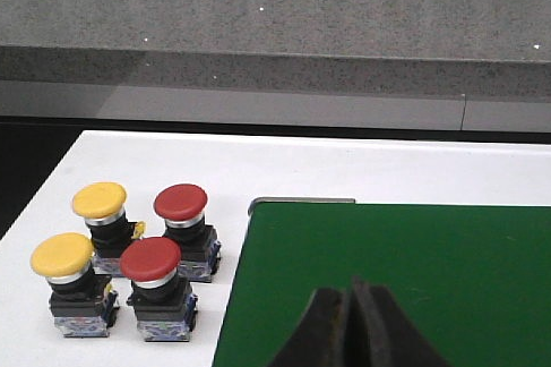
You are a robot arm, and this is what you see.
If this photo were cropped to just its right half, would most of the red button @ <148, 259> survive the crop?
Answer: No.
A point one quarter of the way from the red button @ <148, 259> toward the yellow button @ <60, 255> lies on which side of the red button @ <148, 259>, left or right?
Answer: Left.
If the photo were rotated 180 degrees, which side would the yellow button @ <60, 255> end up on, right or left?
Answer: Right.
